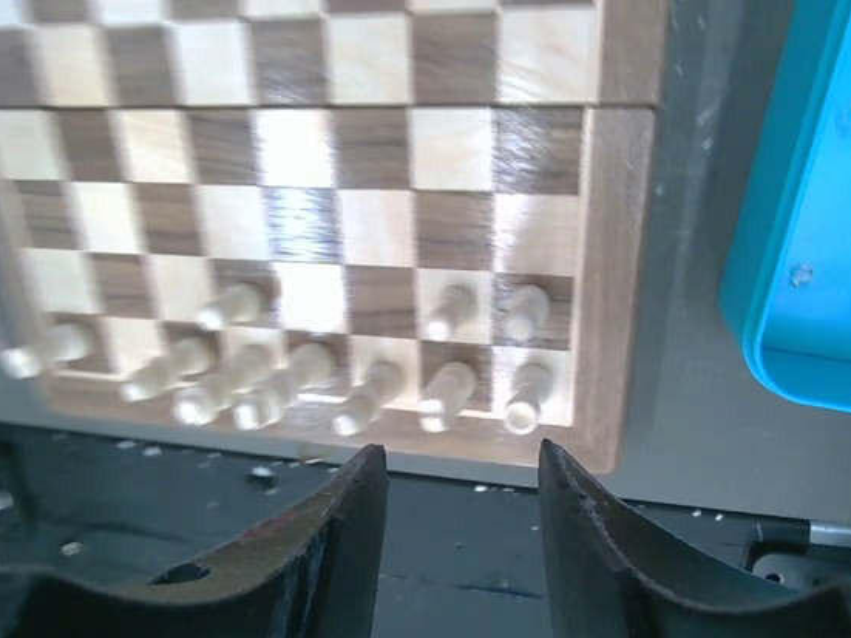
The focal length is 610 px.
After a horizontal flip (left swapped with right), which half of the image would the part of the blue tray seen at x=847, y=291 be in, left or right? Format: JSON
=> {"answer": "left"}
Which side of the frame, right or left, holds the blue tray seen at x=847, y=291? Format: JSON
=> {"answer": "right"}
